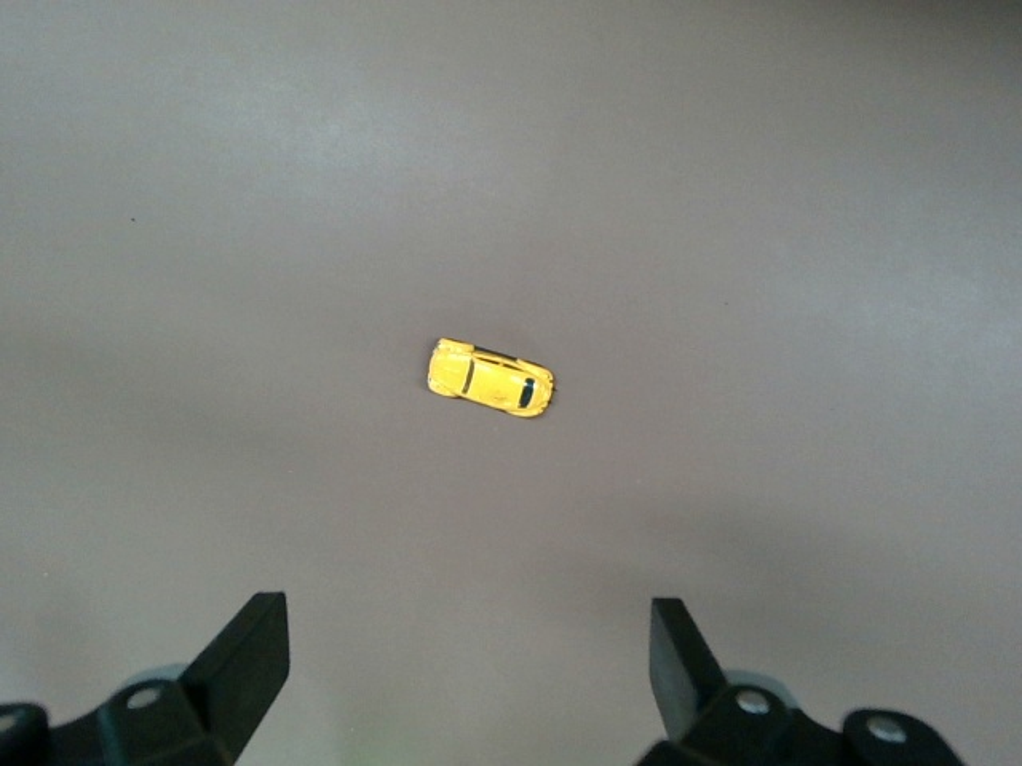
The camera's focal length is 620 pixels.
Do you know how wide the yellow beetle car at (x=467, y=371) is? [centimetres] 4.6 cm
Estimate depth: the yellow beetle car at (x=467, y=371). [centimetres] 51.8 cm
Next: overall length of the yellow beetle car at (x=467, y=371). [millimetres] 107 mm
